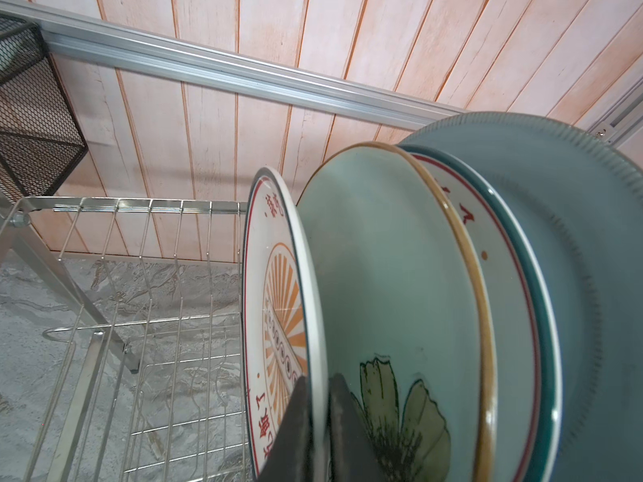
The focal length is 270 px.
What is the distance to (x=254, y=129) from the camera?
1.309 ft

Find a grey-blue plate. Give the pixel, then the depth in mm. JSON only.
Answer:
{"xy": [620, 271], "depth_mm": 99}

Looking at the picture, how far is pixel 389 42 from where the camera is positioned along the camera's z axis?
1.098 ft

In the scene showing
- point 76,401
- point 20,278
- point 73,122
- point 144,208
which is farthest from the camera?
point 20,278

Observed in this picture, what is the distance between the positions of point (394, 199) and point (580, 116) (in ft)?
1.697

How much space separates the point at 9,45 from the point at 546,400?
0.423 meters

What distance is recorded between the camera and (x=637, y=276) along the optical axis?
95 mm

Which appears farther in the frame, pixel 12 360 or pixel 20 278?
pixel 20 278

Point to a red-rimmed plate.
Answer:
(507, 292)

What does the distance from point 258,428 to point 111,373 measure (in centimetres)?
37.4

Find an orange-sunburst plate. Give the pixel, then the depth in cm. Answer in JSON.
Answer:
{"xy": [282, 300], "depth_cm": 16.3}

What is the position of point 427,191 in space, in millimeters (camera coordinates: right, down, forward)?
(38, -17, 99)

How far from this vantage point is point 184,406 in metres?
0.419

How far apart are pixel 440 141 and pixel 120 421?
1.713 feet

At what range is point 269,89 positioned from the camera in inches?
12.68

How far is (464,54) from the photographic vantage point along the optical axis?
35.2 centimetres

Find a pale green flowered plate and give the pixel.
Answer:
(390, 292)

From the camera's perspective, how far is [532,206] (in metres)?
0.129

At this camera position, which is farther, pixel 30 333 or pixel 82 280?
pixel 82 280

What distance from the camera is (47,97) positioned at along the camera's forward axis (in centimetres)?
27.9

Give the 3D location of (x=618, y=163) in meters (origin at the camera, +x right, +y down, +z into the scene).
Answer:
(0.111, -0.027, 0.102)
